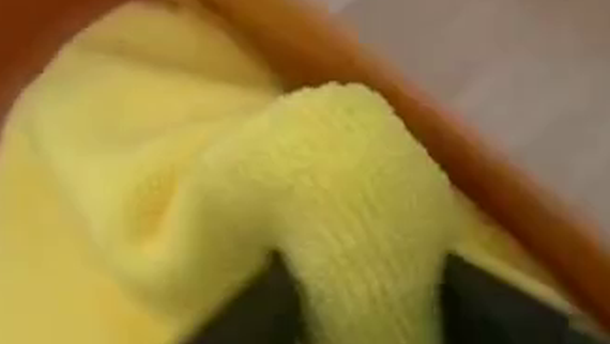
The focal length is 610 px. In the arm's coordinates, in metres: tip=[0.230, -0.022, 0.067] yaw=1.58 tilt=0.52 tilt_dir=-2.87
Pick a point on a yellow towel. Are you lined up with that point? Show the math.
Yellow towel: pixel (355, 190)
Going straight down, the gripper lands at: (359, 283)
Offset right in the picture ≈ 0.001 m
Offset up in the picture ≈ 0.014 m
Picture right, in the arm's axes = (cos(yaw), sin(yaw)) = (cos(1.58), sin(1.58)) = (-0.009, 1.000)
Picture up, in the arm's axes = (-sin(yaw), cos(yaw)) = (-1.000, -0.009)
Move = offset right · picture right + offset up · picture up = 0.001 · (-0.009, 1.000) + 0.014 · (-1.000, -0.009) = (-0.014, 0.001) m
Target = tip + move = (0.230, -0.022) + (-0.014, 0.001) = (0.216, -0.021) m
Length of the move = √((-0.014)² + 0.001²) = 0.014 m
Lined up (within 0.02 m)? 0.014 < 0.02, so yes
